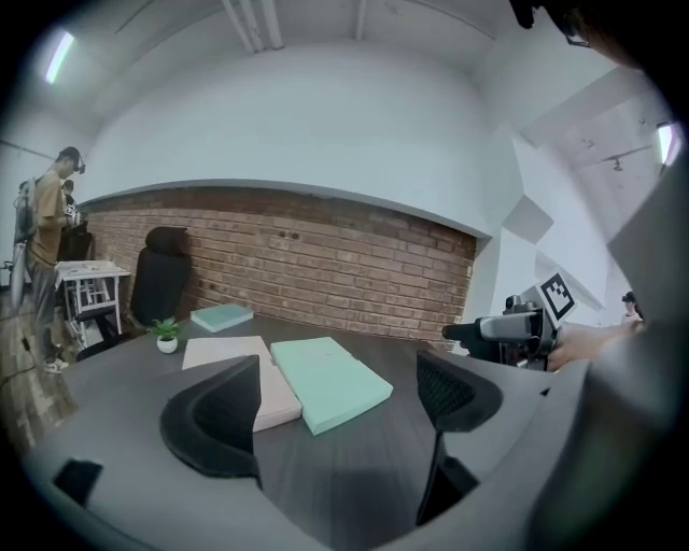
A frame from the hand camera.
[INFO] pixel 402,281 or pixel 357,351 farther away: pixel 402,281
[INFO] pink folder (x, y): 220,353
